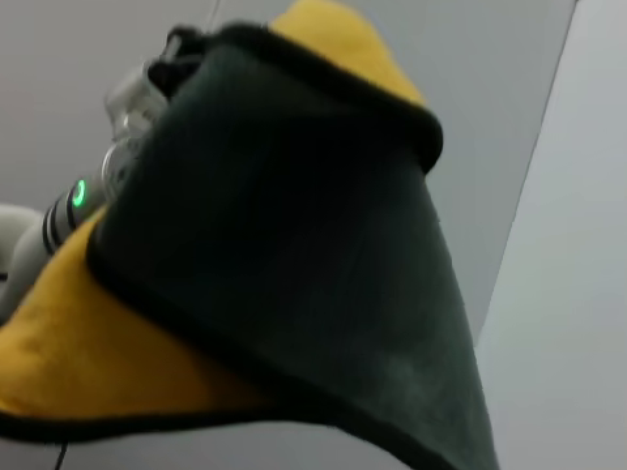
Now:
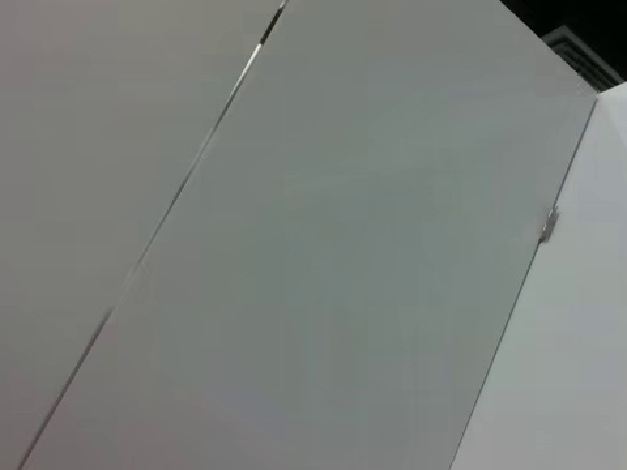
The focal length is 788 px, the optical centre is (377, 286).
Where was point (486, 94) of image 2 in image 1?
out of view
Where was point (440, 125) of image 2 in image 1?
out of view
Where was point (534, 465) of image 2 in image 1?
[592, 201]
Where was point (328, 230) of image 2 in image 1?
[372, 0]
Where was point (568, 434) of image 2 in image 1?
[623, 166]
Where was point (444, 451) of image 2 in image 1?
[504, 206]
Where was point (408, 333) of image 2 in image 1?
[459, 97]
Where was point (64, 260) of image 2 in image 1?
[135, 51]
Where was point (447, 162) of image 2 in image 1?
out of view
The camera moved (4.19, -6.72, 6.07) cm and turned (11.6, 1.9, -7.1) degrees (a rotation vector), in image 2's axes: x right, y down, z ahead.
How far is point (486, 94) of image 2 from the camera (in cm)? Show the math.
Match in image 1: out of view, so can't triangulate
Depth ≈ 90.3 cm
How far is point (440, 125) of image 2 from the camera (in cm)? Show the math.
Match in image 1: out of view, so can't triangulate
Depth ≈ 86.8 cm
